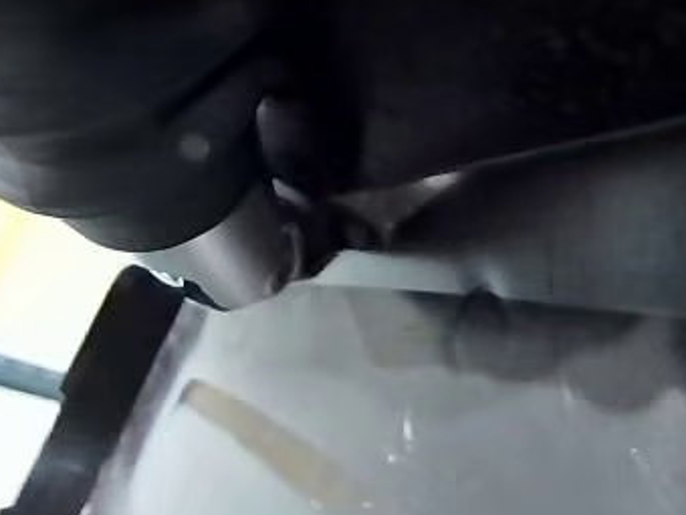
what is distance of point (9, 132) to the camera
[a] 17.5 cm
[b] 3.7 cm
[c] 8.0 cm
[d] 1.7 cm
c
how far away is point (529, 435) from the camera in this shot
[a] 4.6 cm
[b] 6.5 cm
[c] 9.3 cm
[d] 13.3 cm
c
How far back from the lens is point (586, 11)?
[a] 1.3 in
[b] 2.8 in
b
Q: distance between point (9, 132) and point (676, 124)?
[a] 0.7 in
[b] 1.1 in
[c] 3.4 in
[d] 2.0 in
c
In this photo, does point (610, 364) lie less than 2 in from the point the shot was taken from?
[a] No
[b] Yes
a
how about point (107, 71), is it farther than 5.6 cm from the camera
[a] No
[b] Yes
b
